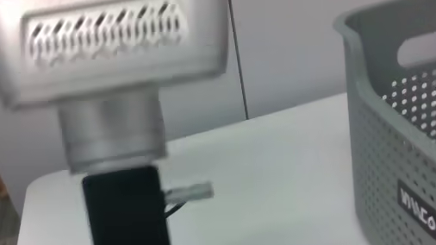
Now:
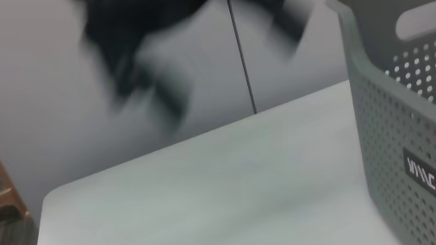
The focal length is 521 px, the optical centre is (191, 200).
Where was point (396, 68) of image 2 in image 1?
[394, 93]
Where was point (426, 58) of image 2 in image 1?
[424, 86]
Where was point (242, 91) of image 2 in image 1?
[236, 95]
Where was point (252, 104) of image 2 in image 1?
[244, 107]
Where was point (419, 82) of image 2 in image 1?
[414, 109]
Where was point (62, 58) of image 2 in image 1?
hidden
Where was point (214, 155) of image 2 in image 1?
[204, 158]
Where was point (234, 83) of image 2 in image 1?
[229, 86]
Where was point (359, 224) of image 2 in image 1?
[344, 244]
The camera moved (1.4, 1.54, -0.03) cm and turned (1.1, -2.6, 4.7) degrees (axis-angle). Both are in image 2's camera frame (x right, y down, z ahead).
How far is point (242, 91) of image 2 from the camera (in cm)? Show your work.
Same point in image 1: (236, 95)
Lens distortion: small
With the camera's turn undone = (236, 95) rotated by (-1.1, 2.6, -4.7) degrees = (251, 101)
Parallax in y = 101 - 91 = 10 px
Pixels from centre = 101 - 200 = -99 px
Depth = (focal length * move down - pixels from centre * move ahead) / parallax = (521 * 1.54 - (-99) * (-0.03)) / 10 = (802.34 - 2.97) / 10 = 799.37 / 10 = 79.9 cm
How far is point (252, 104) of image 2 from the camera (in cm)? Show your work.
Same point in image 1: (244, 107)
Lens distortion: small
With the camera's turn undone = (244, 107) rotated by (-1.1, 2.6, -4.7) degrees = (260, 112)
Parallax in x = 260 - 252 = 8 px, too small to triangulate
Estimated depth ~ 80.8 cm
